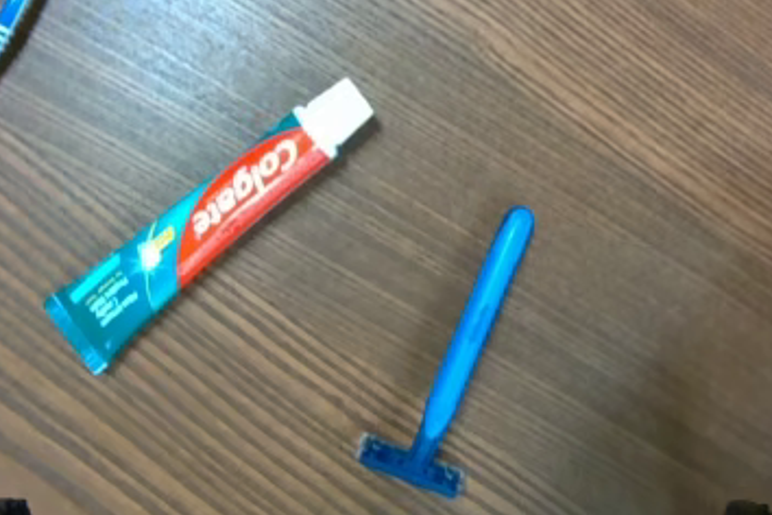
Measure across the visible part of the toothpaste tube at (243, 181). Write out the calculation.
Real span ≈ 14.1 cm
Endpoints: (71, 339), (351, 83)
Apparent span = √((351 − 71)² + (339 − 83)²) = 379 px
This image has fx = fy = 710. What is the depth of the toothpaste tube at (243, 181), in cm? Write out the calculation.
Distance = focal length × real span ÷ apparent span = 710 × 14.1 ÷ 379 = 26.4 cm
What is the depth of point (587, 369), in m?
0.275
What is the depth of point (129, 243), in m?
0.258
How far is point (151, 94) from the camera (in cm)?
26.2
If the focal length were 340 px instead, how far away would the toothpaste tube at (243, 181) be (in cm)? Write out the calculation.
Distance = focal length × real span ÷ apparent span = 340 × 14.1 ÷ 379 = 12.6 cm
